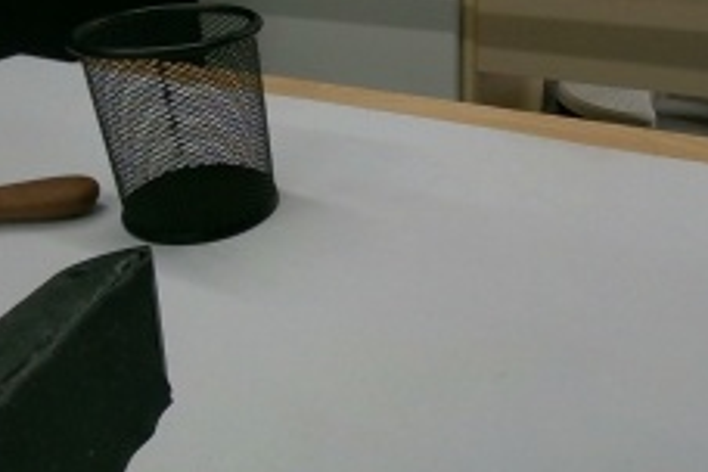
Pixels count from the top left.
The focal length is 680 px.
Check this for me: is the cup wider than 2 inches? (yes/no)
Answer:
Yes
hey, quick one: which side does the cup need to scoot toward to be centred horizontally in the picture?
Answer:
Right
